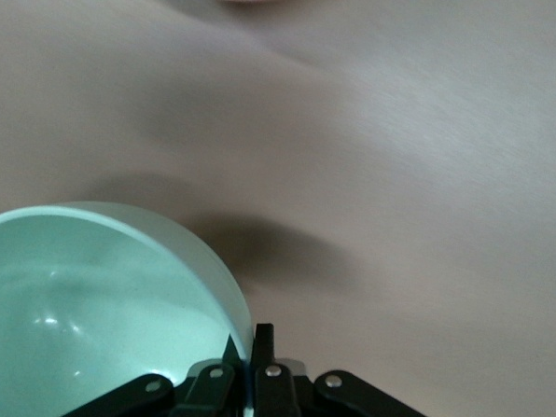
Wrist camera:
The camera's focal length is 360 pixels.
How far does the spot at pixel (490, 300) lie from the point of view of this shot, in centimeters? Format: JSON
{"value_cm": 20.1}
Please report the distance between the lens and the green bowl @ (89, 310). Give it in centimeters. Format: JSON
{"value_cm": 17.6}
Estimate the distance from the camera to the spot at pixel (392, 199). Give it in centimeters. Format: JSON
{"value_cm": 19.3}
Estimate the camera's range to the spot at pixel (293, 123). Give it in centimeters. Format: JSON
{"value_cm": 18.9}
